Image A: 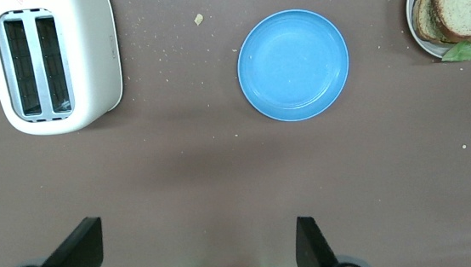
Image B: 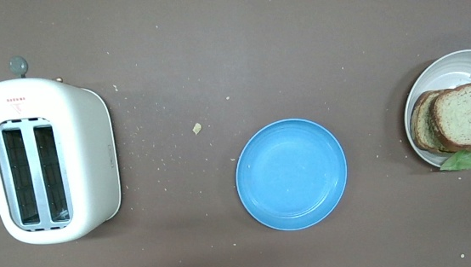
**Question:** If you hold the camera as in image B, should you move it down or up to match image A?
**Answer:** down

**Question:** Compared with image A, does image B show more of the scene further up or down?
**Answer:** up

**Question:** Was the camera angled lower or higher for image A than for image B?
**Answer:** lower

